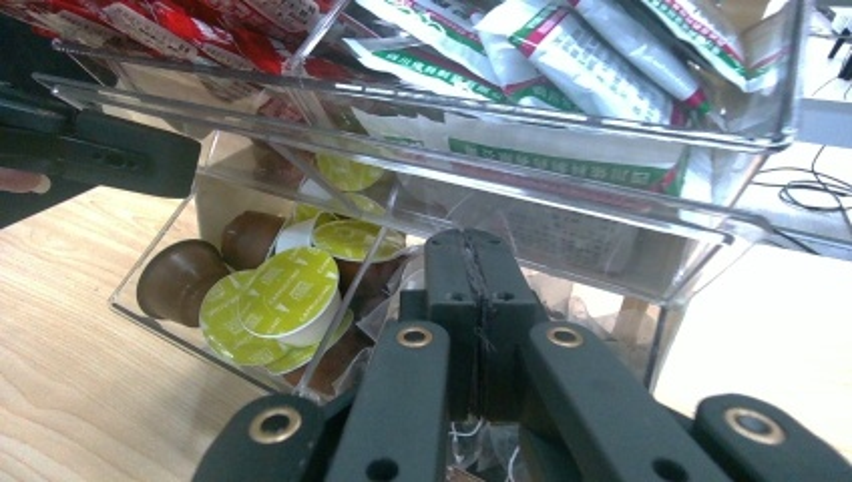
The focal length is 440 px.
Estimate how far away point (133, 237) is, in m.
0.420
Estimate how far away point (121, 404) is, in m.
0.271
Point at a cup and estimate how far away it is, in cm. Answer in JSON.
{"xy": [185, 270], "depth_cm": 24.4}
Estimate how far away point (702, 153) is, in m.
0.101
